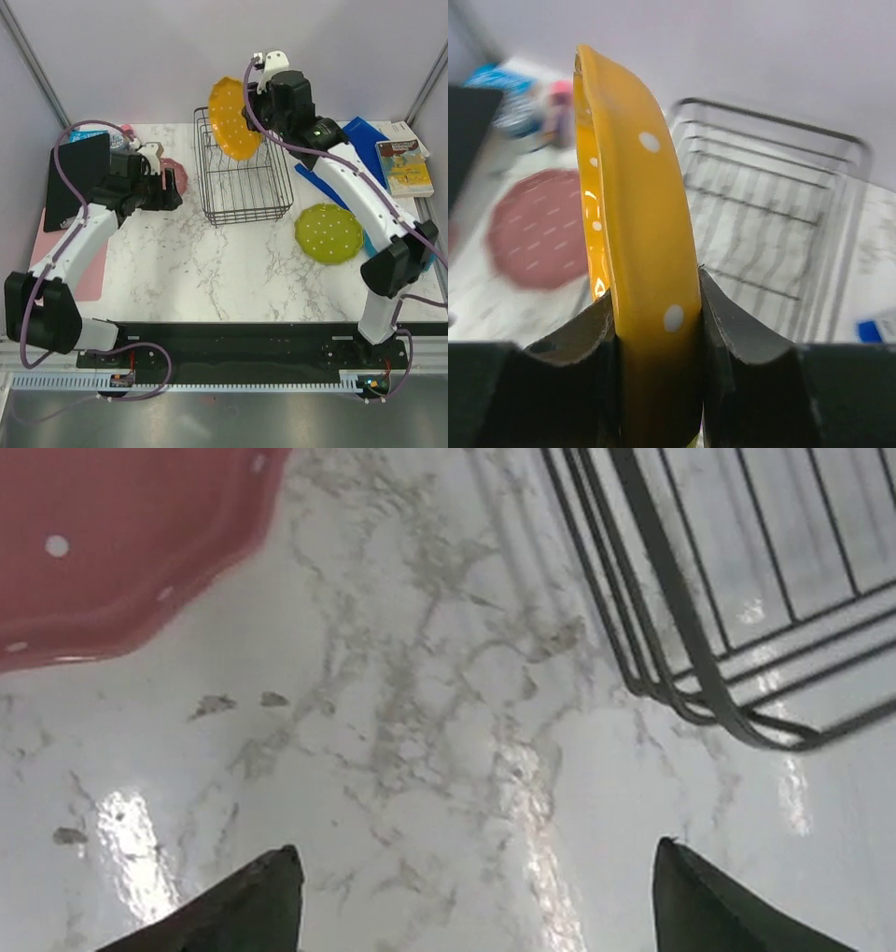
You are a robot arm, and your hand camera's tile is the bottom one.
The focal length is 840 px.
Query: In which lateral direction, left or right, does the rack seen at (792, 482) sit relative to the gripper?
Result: right
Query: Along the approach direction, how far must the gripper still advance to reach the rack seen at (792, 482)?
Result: approximately 21.9 centimeters
